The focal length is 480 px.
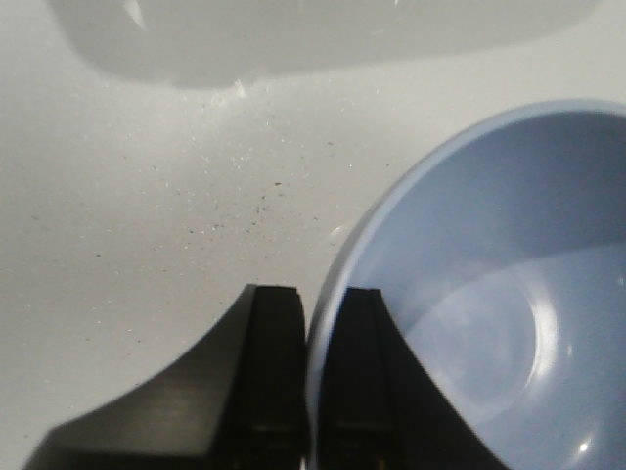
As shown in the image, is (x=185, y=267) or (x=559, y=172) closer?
(x=559, y=172)

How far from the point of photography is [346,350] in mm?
92

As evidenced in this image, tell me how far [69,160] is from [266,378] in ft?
0.600

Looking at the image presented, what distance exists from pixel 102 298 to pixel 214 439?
0.572 ft

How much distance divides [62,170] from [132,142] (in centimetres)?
3.4

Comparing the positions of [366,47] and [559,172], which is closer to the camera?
[559,172]

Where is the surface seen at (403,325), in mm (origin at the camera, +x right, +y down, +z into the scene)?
(28, 35, 150)

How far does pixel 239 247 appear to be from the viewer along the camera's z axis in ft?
0.731

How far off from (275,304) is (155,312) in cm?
12.9

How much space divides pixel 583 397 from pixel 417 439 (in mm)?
113

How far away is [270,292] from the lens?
11.2cm

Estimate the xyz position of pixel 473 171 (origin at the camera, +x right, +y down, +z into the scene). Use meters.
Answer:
(0.045, -0.012, 0.136)

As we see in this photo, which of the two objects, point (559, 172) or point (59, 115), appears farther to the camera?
point (59, 115)

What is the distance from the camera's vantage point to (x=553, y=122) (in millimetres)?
128

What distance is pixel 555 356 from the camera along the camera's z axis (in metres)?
0.158

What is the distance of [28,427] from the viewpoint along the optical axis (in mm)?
210

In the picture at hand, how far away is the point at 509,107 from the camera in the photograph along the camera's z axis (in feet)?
0.778

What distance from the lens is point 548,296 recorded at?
0.519 feet

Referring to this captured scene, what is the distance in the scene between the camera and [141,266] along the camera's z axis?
220 millimetres

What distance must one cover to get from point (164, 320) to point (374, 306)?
139 millimetres

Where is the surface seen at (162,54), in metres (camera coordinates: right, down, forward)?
(-0.072, -0.076, 0.231)
